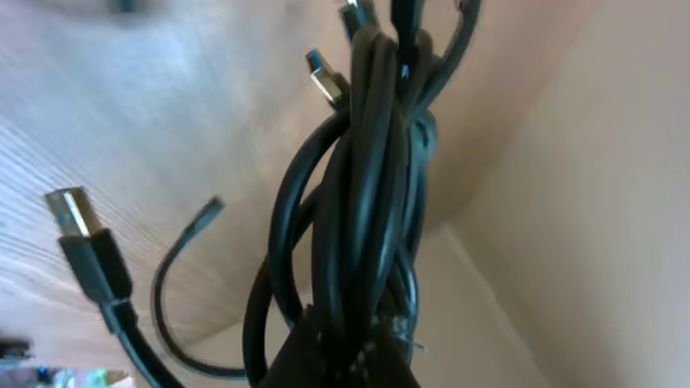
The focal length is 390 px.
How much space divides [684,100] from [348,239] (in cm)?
44.4

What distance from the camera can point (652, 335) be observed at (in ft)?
1.736

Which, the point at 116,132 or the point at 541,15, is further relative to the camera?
the point at 541,15

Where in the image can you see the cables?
[360,190]

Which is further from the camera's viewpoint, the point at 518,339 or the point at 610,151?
the point at 518,339

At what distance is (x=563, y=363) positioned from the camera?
756mm

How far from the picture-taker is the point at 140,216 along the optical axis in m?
0.359

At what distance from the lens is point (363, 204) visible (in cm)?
8.7

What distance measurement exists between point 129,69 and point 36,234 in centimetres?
18.5

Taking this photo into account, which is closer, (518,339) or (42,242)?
(42,242)

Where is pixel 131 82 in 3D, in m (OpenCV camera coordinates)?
(-0.132, -0.069, 0.238)

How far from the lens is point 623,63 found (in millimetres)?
409

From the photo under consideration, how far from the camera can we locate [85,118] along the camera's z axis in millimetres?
245

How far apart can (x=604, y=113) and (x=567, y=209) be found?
17.0 centimetres

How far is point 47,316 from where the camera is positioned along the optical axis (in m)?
0.440

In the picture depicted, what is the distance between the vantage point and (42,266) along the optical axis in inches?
13.99

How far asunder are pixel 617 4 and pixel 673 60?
3.09 inches

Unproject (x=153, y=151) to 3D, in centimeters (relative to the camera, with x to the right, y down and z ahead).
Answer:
(-14.7, -3.2, 29.7)
